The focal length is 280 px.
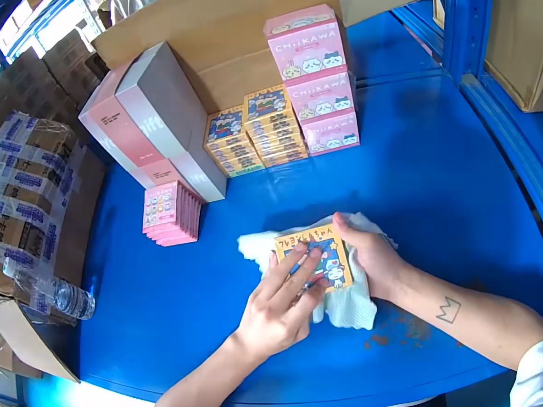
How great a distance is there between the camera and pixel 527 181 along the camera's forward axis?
1.069 feet

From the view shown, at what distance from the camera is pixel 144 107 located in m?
0.332

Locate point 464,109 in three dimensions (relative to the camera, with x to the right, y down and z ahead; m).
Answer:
(0.387, -0.196, 0.455)

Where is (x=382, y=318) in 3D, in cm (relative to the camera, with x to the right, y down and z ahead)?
(13.9, 15.1, 32.3)

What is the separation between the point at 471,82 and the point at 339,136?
0.372 m

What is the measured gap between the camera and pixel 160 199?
455mm

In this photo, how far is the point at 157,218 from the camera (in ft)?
1.455

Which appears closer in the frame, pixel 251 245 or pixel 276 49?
pixel 276 49

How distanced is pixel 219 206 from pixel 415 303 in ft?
1.208

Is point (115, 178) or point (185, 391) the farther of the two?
point (115, 178)

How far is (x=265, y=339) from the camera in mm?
297

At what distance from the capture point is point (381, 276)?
30.4 centimetres

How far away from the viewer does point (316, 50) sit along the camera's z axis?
0.324 m

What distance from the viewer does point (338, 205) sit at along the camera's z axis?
429 millimetres

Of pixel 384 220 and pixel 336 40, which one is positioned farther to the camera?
pixel 384 220

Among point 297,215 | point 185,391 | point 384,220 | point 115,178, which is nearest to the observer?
point 185,391

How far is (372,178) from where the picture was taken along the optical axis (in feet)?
1.412

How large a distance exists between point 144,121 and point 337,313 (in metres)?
0.362

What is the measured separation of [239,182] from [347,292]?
293 millimetres

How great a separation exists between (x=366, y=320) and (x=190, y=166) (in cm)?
34.5

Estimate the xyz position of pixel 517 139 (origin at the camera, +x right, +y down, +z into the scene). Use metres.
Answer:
(0.452, -0.120, 0.366)

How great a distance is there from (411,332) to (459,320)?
2.88 inches

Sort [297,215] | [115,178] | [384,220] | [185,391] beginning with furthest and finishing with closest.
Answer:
[115,178], [297,215], [384,220], [185,391]
